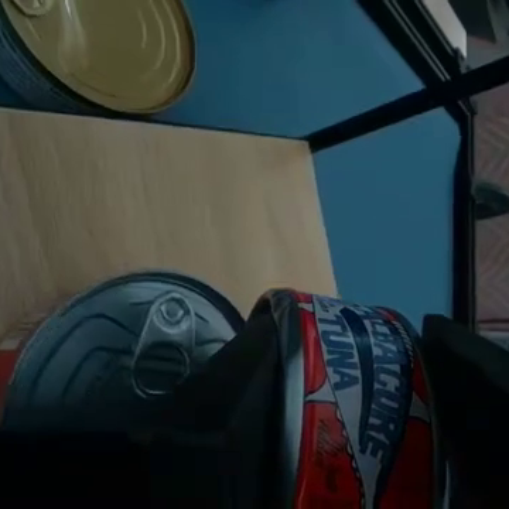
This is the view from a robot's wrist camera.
whats the distance gripper tips -> the red-labelled tin near column 354, row 403
3 cm.
